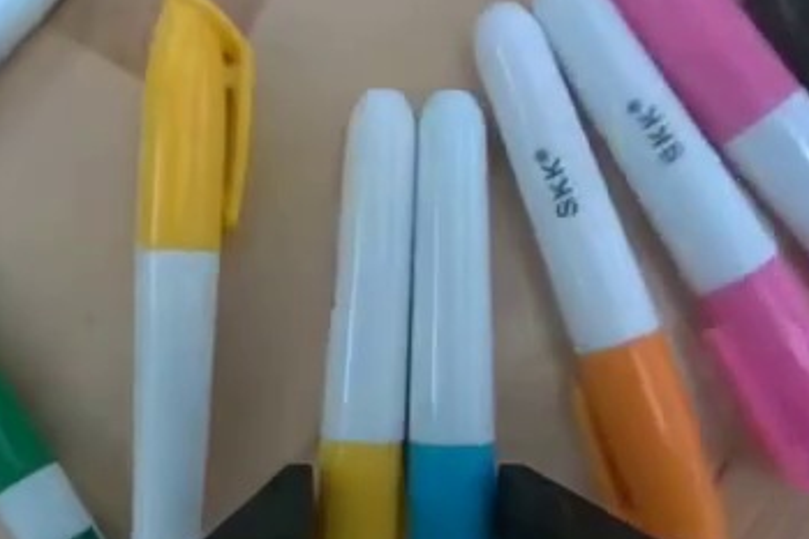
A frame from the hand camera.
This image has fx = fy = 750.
<question>Does the yellow-capped marker at pixel (366,357) fall outside a 1 cm radius around the gripper's fingertips? (yes/no)</question>
<answer>yes</answer>
<question>Is the blue-capped marker at pixel (451,357) located within 5 cm of the gripper's pointing line? (yes/no)</question>
<answer>yes</answer>
